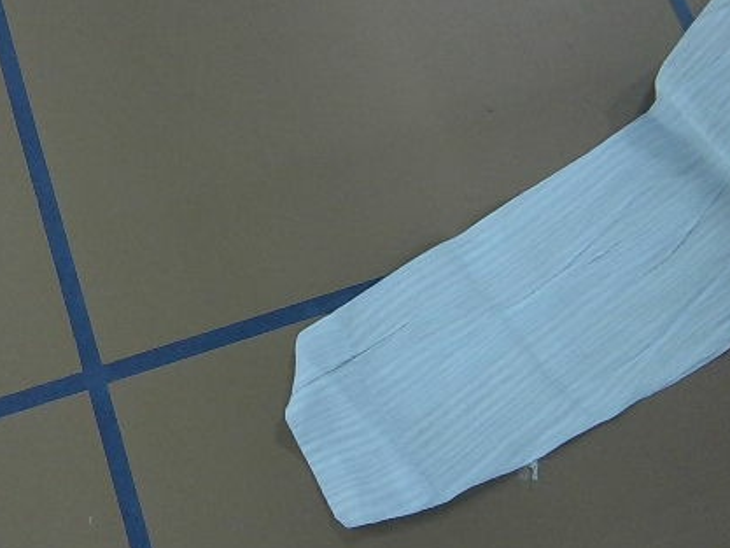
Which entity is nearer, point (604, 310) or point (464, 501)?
point (464, 501)

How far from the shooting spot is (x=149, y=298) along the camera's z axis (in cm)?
42.8

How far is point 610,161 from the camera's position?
1.592 feet

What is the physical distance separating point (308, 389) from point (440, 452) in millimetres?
76

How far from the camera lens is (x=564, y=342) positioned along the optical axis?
0.457 m

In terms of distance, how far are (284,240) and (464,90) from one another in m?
0.142

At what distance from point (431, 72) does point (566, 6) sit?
99 millimetres

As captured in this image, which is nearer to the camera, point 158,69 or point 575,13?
point 158,69

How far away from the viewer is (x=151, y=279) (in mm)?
431

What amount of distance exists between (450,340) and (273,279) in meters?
0.101

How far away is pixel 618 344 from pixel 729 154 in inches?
5.38

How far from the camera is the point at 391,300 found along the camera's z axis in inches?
17.58

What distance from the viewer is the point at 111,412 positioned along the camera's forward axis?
413 millimetres

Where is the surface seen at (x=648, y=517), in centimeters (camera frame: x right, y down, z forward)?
(14.8, 12.7, 44.4)

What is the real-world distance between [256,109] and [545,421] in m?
0.234

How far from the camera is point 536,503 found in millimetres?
437

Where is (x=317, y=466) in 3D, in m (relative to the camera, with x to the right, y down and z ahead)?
(-0.025, 0.099, 0.423)

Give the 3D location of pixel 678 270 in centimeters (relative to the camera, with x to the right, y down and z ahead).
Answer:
(17.7, -0.2, 47.7)

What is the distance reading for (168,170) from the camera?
0.445 meters

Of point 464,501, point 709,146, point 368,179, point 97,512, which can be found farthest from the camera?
point 709,146

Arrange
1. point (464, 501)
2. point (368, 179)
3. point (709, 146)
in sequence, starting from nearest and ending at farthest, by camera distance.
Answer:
point (464, 501)
point (368, 179)
point (709, 146)

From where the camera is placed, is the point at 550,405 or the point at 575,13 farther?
the point at 575,13

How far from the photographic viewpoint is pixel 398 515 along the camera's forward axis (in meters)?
0.422
